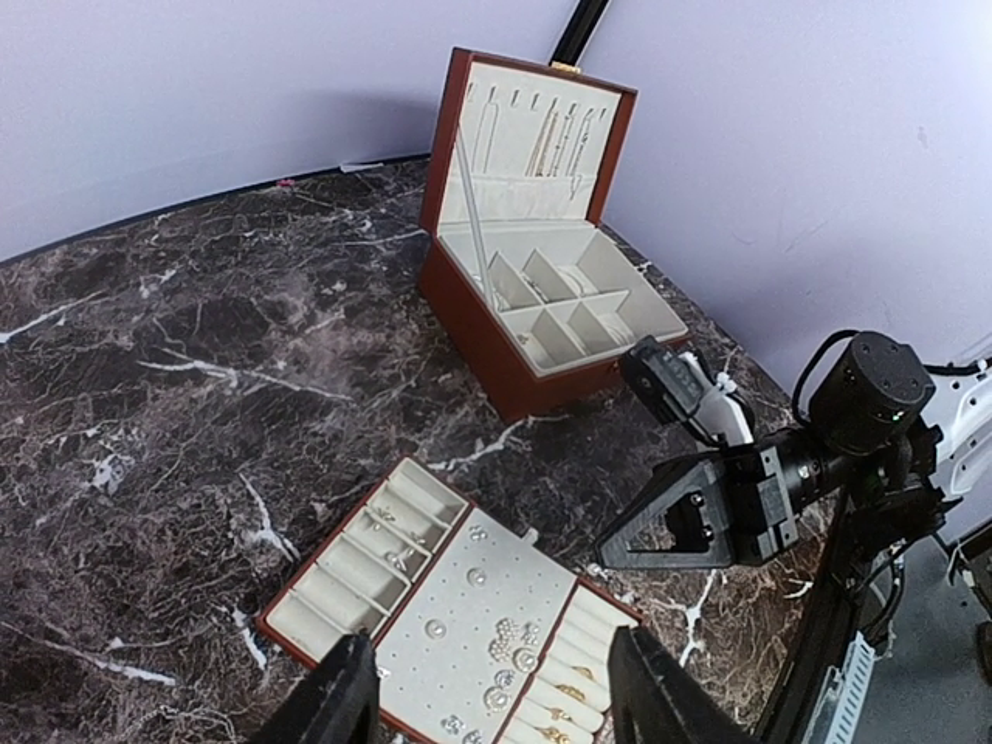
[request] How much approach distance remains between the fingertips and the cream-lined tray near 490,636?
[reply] 14.6cm.
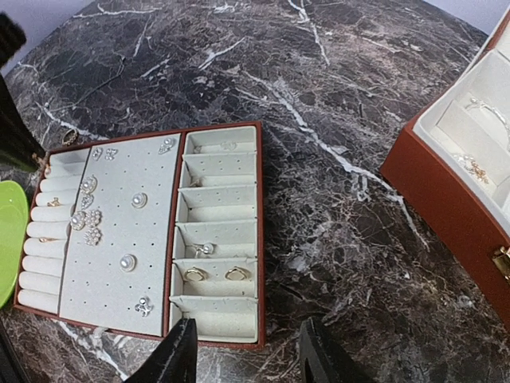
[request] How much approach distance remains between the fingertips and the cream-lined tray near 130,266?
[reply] 6.3cm.
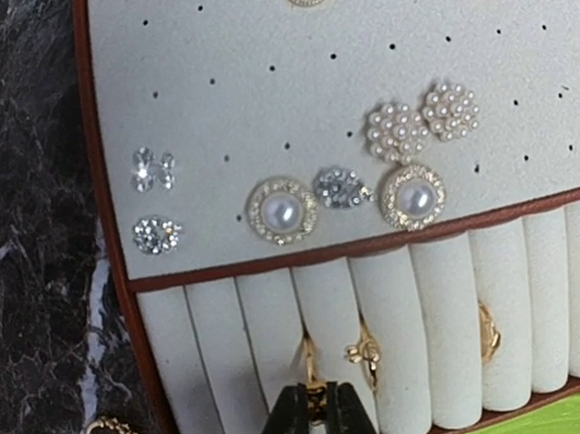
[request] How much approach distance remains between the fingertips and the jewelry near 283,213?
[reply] 2.3cm.
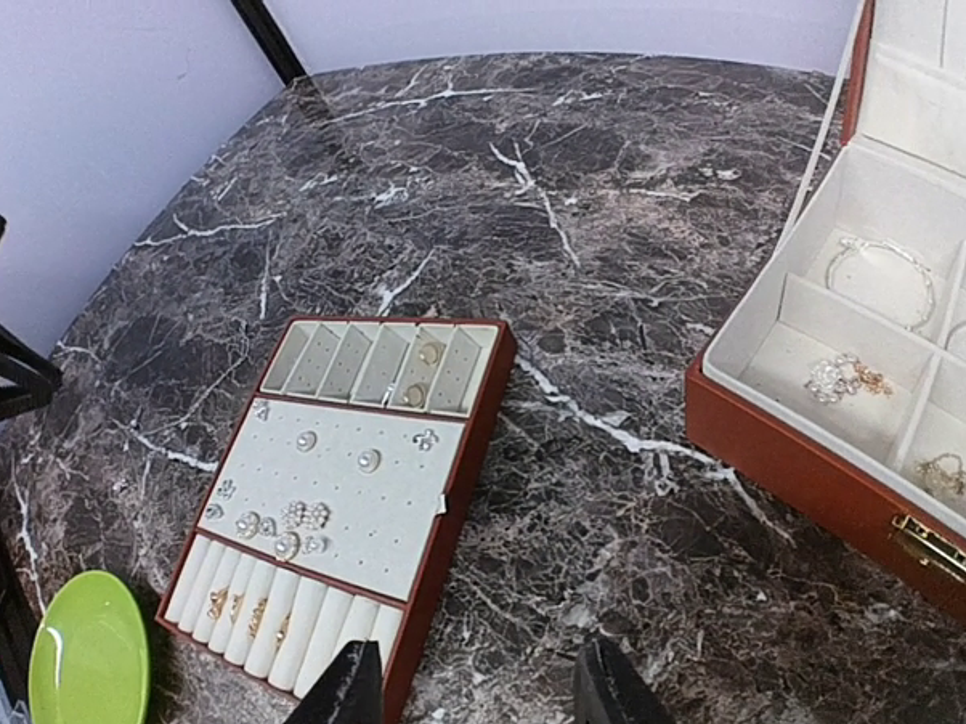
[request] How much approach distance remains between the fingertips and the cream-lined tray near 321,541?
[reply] 13.1cm.
